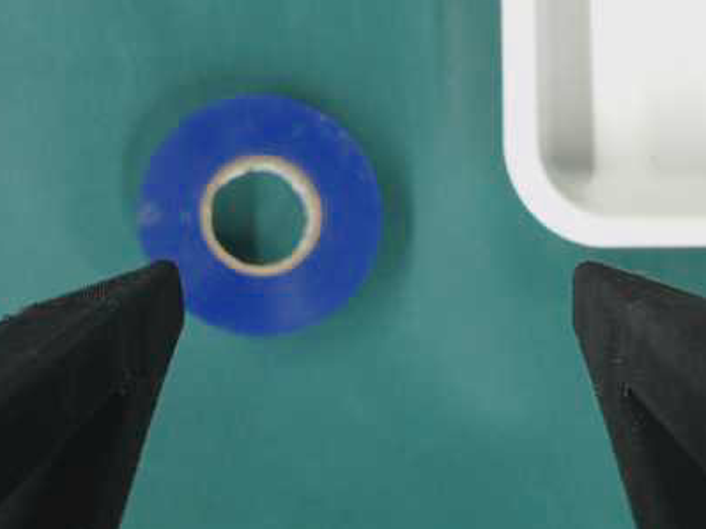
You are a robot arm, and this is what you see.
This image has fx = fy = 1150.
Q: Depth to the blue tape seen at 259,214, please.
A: 365 mm
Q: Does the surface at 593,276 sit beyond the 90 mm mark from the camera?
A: yes
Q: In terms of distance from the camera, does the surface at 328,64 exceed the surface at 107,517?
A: yes
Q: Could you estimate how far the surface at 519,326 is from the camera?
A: 377 mm
